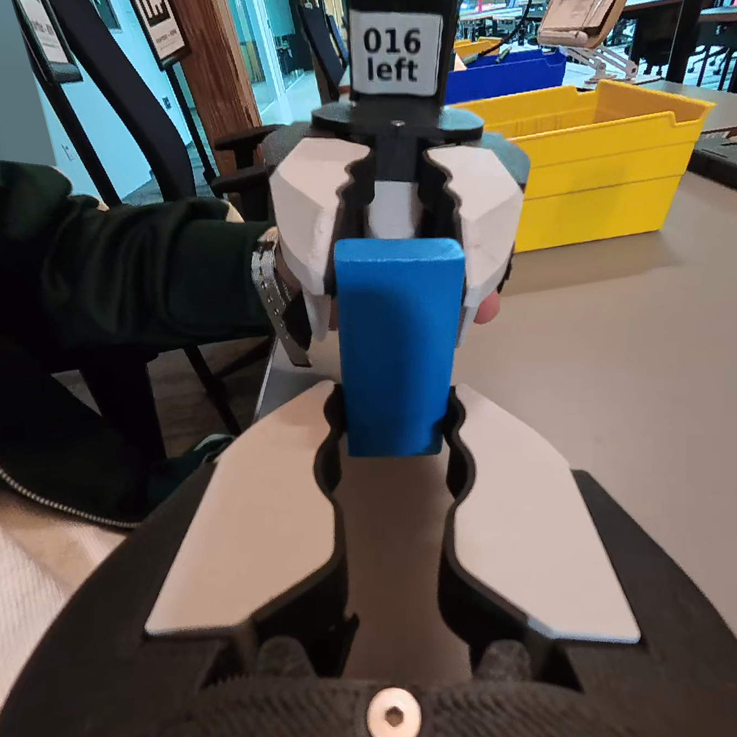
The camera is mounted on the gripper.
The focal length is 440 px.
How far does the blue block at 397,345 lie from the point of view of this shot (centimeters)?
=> About 11.1 cm.
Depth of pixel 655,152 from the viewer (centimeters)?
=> 38.0 cm from the camera.
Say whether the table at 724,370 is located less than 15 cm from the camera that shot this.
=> No
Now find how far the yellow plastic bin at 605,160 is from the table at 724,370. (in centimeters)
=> They're about 21.5 cm apart.
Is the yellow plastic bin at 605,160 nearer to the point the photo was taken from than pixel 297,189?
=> No
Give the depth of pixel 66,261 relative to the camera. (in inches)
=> Around 12.2 in.
